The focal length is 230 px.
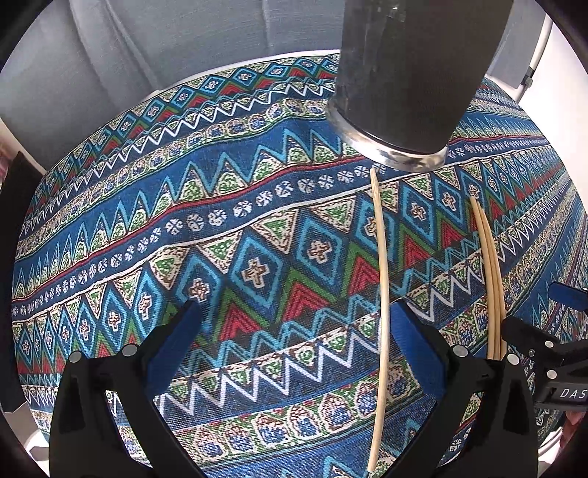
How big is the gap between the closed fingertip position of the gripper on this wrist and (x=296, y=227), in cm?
4.5

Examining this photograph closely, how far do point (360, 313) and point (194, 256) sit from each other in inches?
4.38

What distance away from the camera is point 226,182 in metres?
0.162

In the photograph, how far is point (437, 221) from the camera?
0.150m

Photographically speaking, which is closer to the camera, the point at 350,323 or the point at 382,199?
the point at 350,323

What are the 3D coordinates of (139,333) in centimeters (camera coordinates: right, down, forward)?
(-10.5, 6.4, 11.7)

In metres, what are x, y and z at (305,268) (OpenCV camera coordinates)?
(0.007, 0.018, 0.136)

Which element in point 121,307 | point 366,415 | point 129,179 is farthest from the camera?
point 129,179

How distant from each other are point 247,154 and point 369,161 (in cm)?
9.9

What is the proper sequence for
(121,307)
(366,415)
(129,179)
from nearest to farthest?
1. (366,415)
2. (121,307)
3. (129,179)

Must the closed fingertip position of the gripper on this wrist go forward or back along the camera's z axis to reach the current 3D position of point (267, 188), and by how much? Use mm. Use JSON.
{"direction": "forward", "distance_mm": 25}

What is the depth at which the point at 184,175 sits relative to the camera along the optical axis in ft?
0.538

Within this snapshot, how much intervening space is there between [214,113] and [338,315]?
0.216 m

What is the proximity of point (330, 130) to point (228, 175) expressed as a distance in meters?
0.099

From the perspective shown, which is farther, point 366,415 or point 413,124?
point 413,124

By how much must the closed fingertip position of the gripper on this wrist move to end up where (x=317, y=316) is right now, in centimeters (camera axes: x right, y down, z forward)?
(1.4, 0.9, -0.6)

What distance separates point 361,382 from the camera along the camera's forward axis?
0.108 meters

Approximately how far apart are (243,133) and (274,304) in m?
0.145

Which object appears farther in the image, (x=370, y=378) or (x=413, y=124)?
(x=413, y=124)

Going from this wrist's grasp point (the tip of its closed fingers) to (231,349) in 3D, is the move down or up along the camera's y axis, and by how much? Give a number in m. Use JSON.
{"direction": "down", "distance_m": 0.029}

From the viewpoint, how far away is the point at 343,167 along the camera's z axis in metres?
0.167

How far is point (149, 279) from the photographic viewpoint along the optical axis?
13.2 centimetres

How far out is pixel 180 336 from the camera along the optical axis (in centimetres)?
8.9

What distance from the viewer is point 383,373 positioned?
109mm

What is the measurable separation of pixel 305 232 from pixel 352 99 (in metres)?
0.117

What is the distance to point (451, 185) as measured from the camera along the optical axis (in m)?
0.163

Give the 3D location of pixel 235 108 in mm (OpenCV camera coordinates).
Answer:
(-59, -132, 196)
